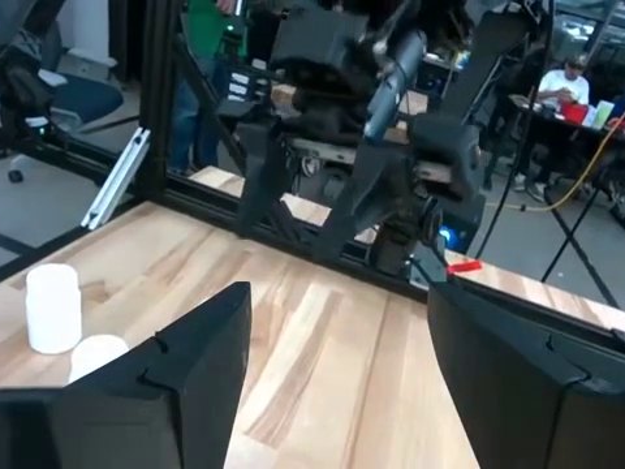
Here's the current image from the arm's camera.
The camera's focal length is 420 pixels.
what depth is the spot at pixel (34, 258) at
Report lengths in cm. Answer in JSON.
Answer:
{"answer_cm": 46.0}
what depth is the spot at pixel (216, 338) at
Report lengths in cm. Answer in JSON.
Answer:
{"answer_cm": 7.7}
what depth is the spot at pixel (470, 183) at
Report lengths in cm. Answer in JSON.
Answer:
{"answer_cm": 26.9}
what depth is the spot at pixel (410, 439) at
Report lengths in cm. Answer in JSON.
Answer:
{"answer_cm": 37.6}
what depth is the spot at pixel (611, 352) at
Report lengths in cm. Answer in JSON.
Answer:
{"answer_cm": 53.9}
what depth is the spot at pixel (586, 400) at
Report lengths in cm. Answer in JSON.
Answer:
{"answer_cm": 5.5}
